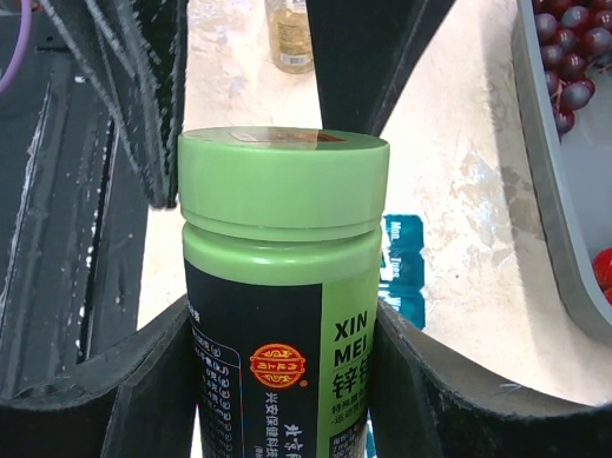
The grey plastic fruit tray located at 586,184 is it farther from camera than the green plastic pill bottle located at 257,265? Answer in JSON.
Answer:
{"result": true}
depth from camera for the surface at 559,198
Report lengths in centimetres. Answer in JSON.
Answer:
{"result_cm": 30.5}
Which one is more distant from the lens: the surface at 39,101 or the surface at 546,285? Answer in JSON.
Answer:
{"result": "surface at 39,101"}
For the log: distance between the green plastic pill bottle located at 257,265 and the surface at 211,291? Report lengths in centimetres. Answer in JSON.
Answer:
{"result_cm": 1.4}
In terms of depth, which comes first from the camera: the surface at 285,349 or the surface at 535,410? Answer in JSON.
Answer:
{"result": "surface at 535,410"}
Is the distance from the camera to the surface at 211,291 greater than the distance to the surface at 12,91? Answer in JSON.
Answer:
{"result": false}
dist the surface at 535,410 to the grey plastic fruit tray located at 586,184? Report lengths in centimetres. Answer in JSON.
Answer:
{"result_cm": 36.9}
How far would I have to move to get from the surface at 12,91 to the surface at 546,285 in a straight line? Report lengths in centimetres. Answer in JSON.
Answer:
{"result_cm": 48.1}
